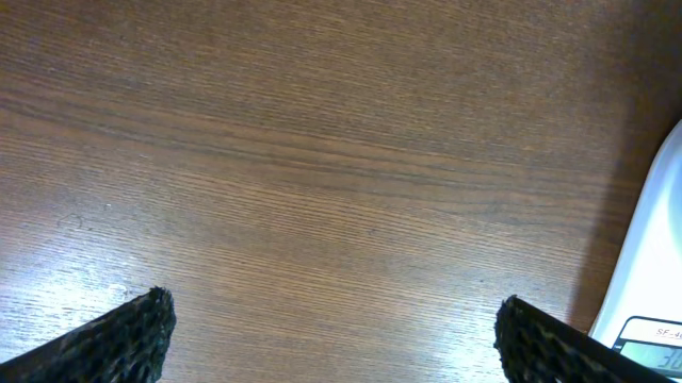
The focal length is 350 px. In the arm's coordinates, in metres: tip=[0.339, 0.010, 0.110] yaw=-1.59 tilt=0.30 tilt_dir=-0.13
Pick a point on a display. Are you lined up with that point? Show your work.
Display: pixel (659, 356)
Spot straight below the gripper: (334, 217)
Offset right in the picture: about 0.209 m
Offset up in the picture: about -0.089 m
Picture right, in the arm's axes = (cos(yaw), sin(yaw)) = (cos(-1.59), sin(-1.59)) = (-0.019, -1.000)
Picture up, in the arm's axes = (-sin(yaw), cos(yaw)) = (1.000, -0.019)
Move = offset right * picture right + offset up * picture up = 0.209 * (-0.019, -1.000) + (-0.089) * (1.000, -0.019) = (-0.093, -0.207) m
Goal = tip + move = (0.339, 0.010) + (-0.093, -0.207) = (0.246, -0.197) m
Distance to move = sqrt((-0.093)^2 + (-0.207)^2) = 0.227 m
Lined up (within 0.02 m)? 0.227 >= 0.02, so no
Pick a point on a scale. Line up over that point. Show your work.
Scale: pixel (637, 322)
Spot straight below the gripper: (334, 217)
Offset right in the picture: about 0.187 m
Offset up in the picture: about -0.063 m
Picture right, in the arm's axes = (cos(yaw), sin(yaw)) = (cos(-1.59), sin(-1.59)) = (-0.019, -1.000)
Picture up, in the arm's axes = (-sin(yaw), cos(yaw)) = (1.000, -0.019)
Move = offset right * picture right + offset up * picture up = 0.187 * (-0.019, -1.000) + (-0.063) * (1.000, -0.019) = (-0.067, -0.186) m
Goal = tip + move = (0.339, 0.010) + (-0.067, -0.186) = (0.272, -0.176) m
Distance to move = sqrt((-0.067)^2 + (-0.186)^2) = 0.198 m
Already lined up (within 0.02 m)? 0.198 >= 0.02, so no
